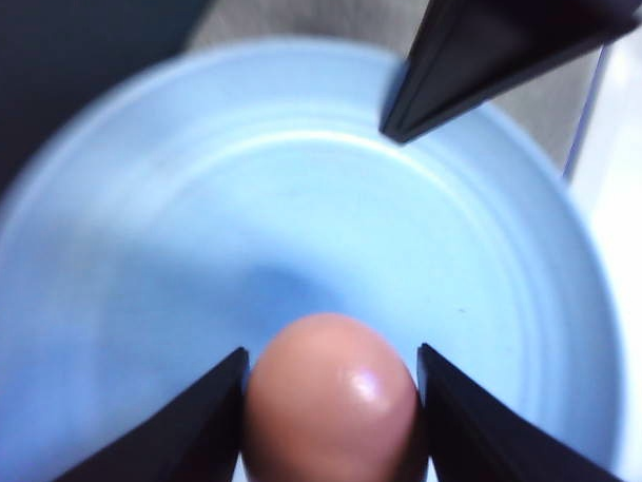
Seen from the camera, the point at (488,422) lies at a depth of 85 millimetres.
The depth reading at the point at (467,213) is 202 millimetres.
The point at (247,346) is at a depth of 177 millimetres.
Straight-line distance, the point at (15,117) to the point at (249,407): 201 millimetres.
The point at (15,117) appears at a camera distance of 230 millimetres.
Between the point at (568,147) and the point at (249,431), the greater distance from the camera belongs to the point at (568,147).
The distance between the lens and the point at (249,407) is 105 millimetres.
